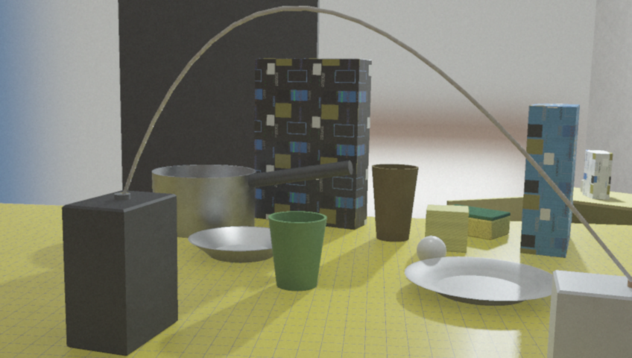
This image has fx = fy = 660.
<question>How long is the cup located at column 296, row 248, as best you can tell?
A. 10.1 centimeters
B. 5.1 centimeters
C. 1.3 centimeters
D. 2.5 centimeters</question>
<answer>A</answer>
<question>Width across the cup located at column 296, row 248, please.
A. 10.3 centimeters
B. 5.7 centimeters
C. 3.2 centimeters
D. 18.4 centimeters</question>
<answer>B</answer>
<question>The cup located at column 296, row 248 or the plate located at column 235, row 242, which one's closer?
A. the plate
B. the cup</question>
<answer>B</answer>
